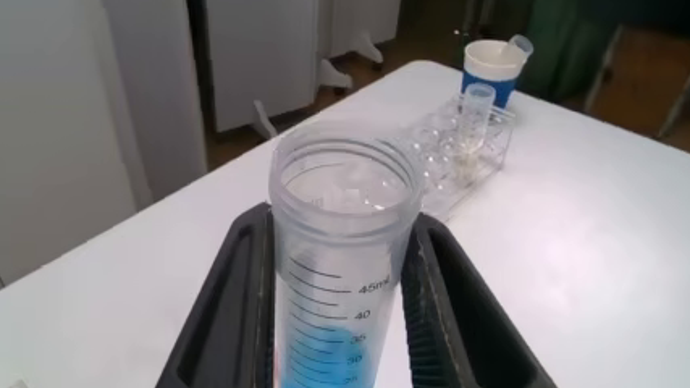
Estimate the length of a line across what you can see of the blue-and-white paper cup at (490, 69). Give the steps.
Real size ≈ 6.9 cm
Edges: (464, 59), (515, 80)
Size in pixels = √((515 − 464)² + (80 − 59)²) = 55 px
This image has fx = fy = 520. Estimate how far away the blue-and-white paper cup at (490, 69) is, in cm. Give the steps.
Distance from the camera = focal length × real size ÷ size in pixels = 520 × 6.9 ÷ 55 = 65.2 cm
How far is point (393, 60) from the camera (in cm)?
230.3
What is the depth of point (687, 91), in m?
1.77
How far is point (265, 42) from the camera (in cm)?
176.3
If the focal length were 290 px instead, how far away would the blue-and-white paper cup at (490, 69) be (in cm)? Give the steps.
Distance from the camera = focal length × real size ÷ size in pixels = 290 × 6.9 ÷ 55 = 36.4 cm
